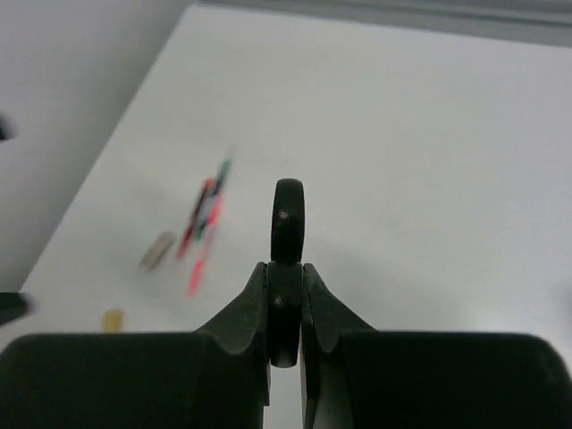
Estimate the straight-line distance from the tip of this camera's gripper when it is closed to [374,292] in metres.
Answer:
0.23

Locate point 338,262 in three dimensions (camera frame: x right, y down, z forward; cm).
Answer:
(5.2, 4.9, 37.9)

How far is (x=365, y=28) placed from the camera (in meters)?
0.46

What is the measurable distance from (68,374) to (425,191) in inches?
14.68

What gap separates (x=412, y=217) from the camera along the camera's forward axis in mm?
363

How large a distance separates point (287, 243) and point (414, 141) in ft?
1.05

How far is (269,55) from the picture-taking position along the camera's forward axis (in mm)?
512

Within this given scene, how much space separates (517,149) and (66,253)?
0.63 metres

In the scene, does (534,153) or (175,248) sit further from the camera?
(175,248)

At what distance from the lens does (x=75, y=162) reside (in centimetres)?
66.2

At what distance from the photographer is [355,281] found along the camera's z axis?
366 millimetres

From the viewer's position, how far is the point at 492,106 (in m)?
0.36

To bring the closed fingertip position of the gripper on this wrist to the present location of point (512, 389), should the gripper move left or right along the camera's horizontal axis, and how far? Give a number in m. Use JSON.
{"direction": "right", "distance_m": 0.022}

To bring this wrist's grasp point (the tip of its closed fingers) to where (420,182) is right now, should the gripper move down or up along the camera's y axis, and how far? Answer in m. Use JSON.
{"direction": "up", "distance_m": 0.059}

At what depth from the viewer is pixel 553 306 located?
0.29 m

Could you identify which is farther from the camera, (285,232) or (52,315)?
(52,315)

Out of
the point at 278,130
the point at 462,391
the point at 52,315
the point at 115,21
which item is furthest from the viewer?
the point at 115,21

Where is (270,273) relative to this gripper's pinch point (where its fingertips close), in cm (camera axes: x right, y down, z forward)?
(-0.5, -0.5, -3.2)

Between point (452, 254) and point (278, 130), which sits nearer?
point (452, 254)

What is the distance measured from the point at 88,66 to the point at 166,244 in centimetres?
38.8

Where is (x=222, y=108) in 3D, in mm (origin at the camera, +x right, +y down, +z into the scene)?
(-100, -159, 516)

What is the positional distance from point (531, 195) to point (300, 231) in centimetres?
30.8

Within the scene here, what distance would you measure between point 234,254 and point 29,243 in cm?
47.2

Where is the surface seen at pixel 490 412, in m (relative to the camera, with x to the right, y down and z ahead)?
(0.017, 0.017, 0.030)

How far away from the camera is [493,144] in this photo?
1.157 feet

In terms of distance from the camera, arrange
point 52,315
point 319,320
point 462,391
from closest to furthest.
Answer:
point 462,391
point 319,320
point 52,315

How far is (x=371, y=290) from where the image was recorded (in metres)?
0.36
